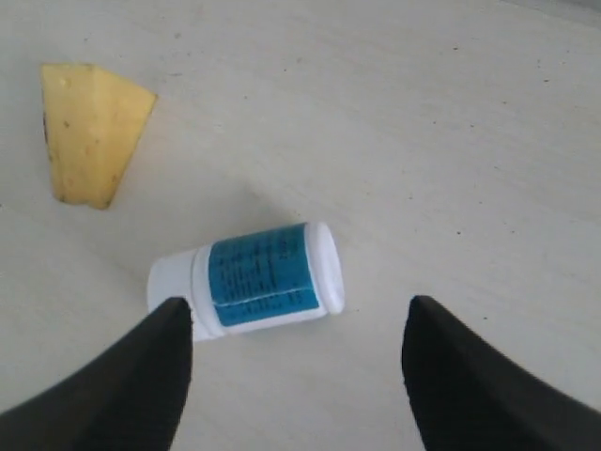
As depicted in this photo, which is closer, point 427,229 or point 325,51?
point 427,229

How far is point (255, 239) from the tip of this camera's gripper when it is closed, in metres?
0.06

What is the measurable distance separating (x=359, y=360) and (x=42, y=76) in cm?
19.5

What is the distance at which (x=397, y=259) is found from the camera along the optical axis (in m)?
0.20

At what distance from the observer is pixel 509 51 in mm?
221

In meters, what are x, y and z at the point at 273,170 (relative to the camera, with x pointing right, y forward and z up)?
(-0.012, 0.227, 0.017)

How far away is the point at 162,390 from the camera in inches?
3.74

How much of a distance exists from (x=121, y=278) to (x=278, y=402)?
0.317ft

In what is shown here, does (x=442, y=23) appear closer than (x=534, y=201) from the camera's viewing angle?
No

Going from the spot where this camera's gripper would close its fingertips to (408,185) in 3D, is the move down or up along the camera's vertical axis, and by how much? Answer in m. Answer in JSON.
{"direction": "up", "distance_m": 0.041}

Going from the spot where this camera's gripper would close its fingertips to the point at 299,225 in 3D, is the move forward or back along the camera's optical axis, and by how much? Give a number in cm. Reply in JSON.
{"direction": "forward", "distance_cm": 6.0}

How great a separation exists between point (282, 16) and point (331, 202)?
0.12 metres

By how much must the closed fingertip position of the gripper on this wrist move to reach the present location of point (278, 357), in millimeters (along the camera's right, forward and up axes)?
(-8, 72, -31)

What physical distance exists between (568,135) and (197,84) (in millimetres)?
186

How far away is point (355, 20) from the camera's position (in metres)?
0.25

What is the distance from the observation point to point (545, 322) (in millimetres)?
173

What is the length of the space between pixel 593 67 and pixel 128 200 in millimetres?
230

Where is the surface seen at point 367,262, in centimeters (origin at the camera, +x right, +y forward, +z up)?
(3.0, 19.8, -2.4)

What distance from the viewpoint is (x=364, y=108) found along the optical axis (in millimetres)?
228

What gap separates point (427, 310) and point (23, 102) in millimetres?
284

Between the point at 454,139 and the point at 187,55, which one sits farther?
the point at 187,55

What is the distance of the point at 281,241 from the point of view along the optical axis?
17.2cm

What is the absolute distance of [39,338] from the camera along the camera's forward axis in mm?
222

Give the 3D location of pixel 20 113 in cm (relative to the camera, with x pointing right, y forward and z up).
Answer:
(-17.1, 28.7, 5.7)

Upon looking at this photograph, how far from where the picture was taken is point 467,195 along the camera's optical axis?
0.652ft
